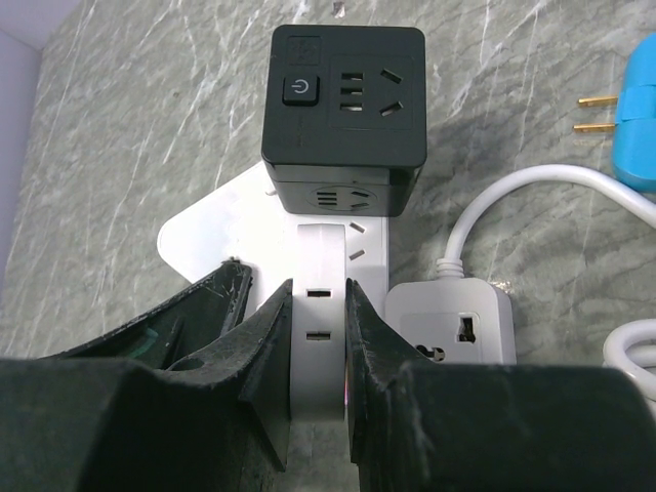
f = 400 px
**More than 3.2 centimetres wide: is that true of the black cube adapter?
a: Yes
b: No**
a

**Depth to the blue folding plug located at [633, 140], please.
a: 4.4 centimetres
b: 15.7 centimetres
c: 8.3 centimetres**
b

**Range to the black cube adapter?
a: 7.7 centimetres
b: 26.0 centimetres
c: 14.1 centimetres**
c

